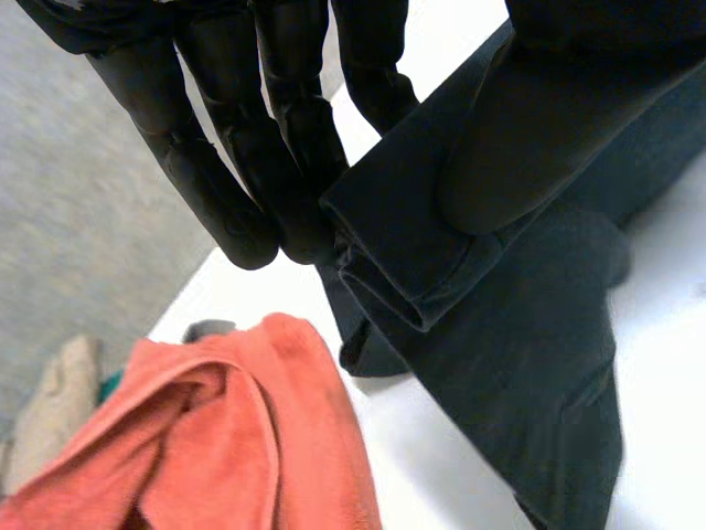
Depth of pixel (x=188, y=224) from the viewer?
70.8 centimeters
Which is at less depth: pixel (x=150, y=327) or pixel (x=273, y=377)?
pixel (x=273, y=377)
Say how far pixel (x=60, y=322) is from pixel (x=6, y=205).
17.8 centimeters
